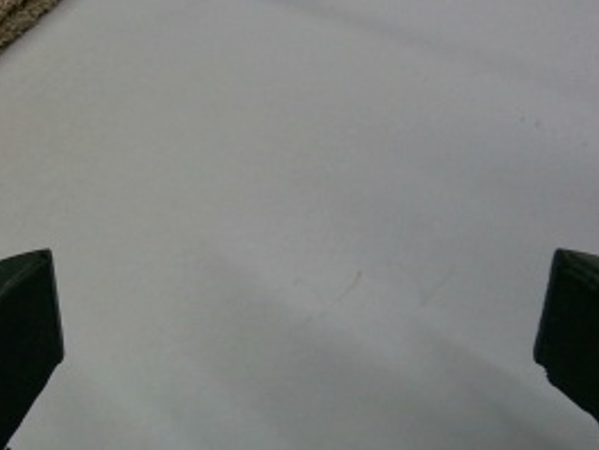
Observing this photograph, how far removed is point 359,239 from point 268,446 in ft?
0.207

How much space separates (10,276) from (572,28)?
20.5cm

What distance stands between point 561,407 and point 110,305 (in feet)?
0.392

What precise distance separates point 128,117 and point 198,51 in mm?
45

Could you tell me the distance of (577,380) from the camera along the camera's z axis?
0.273ft

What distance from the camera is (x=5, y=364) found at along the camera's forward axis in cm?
6.8

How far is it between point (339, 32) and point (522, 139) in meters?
0.088

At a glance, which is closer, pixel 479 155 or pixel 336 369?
pixel 336 369

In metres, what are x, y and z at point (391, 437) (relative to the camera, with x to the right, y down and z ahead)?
(0.021, 0.049, 0.115)

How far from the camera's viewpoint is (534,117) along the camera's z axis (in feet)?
0.554

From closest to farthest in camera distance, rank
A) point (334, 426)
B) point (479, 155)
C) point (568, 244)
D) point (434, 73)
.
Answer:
point (334, 426)
point (568, 244)
point (479, 155)
point (434, 73)

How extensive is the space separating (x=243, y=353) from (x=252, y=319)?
1.0 cm

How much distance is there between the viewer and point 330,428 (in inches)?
4.62

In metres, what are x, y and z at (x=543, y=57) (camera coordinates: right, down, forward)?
(0.086, -0.060, 0.185)

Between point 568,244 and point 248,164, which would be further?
point 248,164

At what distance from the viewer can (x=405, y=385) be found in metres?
0.122

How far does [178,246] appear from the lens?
0.153 meters

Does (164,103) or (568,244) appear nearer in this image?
(568,244)

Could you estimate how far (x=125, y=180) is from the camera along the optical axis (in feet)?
0.566

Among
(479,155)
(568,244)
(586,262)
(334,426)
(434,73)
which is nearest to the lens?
(586,262)

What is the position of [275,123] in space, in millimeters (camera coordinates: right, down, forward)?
(-9, -37, 181)

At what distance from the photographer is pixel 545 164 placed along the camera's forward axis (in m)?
0.157

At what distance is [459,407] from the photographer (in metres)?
0.118
